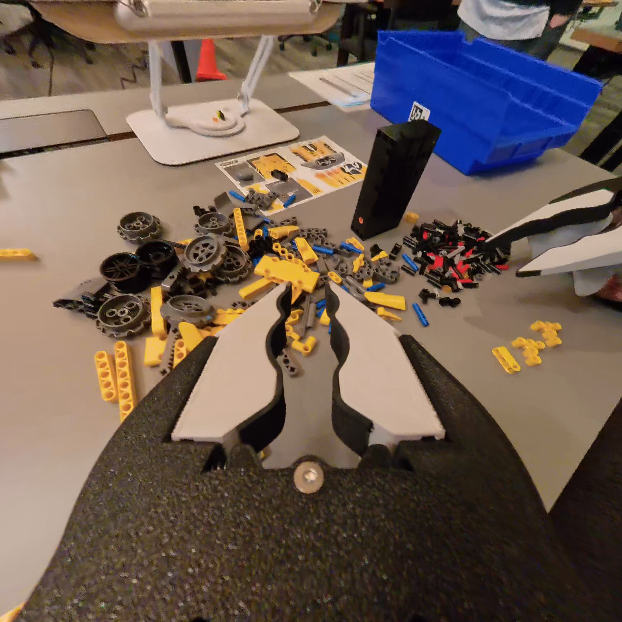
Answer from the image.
If you measured straight from the surface at [31, 317] to the printed sheet at [293, 171] with a ruler, what would you get (centimetres)? No need to be exact.
That's roughly 32 centimetres.
How much distance separates the camera from the grey table at [67, 208] (centimetres)? No need to be exact.
Roughly 28 centimetres.
In this picture, how far from the camera is the blue bin at [478, 111] (centimetres)? No need to be exact.
Roughly 35 centimetres.
How much extra depth does the printed sheet at [293, 171] have over the tall black block at [390, 181] (centimetres)? No need to be exact.
I'd say 12 centimetres.
how far away is the surface at [225, 95] from the camera in this shot
In centimetres, please. No need to be exact.
About 48 centimetres from the camera.
At what distance from the camera does the surface at [558, 363] appear (centimetres)? No need to be exact.
About 23 centimetres.
does the camera sit more than 13 centimetres from the surface at [31, 317]
Answer yes or no.
Yes.
depth from camera for the surface at [187, 150]
In centimetres, please. No need to be exact.
Roughly 36 centimetres.
